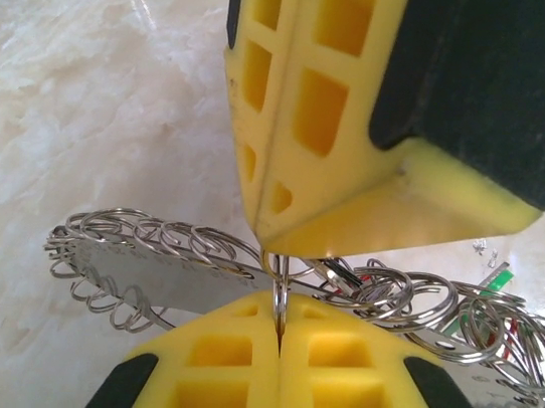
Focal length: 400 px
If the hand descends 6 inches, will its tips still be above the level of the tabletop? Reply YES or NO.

NO

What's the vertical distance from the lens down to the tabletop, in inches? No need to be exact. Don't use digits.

Eight inches

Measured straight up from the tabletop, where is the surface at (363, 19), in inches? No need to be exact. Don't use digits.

Seven inches

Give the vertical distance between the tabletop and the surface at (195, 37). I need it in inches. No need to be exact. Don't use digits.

Zero inches

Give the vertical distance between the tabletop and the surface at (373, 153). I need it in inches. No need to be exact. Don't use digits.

Seven inches

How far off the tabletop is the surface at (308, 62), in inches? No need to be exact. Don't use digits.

Seven inches

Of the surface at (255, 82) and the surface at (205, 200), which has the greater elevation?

The surface at (255, 82)

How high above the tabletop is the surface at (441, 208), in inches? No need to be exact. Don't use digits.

Seven inches

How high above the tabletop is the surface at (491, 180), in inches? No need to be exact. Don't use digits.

Seven inches

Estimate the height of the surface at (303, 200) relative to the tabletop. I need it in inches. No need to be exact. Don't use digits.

Six inches

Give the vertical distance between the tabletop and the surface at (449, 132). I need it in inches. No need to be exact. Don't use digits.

Seven inches

